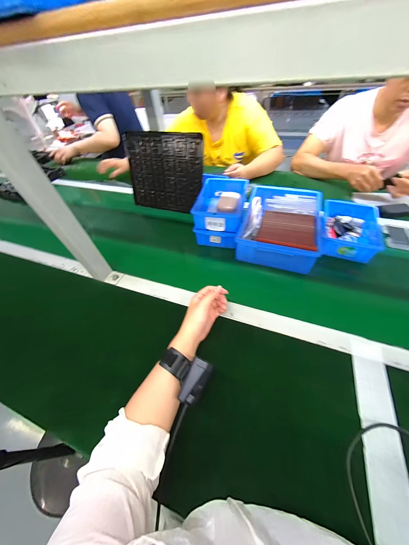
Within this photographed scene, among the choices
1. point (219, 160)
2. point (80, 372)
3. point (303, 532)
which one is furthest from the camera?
point (219, 160)

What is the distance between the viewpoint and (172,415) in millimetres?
299

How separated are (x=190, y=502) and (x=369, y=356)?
15.14 inches

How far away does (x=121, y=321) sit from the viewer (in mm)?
562

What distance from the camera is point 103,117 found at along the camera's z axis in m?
1.062

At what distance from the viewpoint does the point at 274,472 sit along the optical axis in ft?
0.963

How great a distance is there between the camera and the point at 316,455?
29.5cm

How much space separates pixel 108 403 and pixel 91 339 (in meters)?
0.185

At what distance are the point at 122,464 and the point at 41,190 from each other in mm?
459

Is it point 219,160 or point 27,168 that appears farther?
point 219,160

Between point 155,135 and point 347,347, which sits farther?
point 155,135

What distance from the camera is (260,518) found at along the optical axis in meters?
0.224

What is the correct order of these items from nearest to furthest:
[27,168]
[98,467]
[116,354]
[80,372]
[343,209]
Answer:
[98,467], [27,168], [80,372], [116,354], [343,209]

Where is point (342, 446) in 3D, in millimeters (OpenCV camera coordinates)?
(214, 270, 293)

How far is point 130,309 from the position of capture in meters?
0.594

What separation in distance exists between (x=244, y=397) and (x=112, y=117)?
145.9cm

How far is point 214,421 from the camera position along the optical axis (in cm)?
32.3

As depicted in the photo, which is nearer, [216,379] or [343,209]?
[216,379]

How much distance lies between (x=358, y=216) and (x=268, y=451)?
2.181 ft

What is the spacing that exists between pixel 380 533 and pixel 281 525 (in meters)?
0.151

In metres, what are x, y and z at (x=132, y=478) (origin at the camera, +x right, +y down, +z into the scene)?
(-0.088, 0.250, 0.229)

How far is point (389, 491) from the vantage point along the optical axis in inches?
10.30

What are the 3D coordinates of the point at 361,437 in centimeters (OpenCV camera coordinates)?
(24.6, 26.1, 29.8)
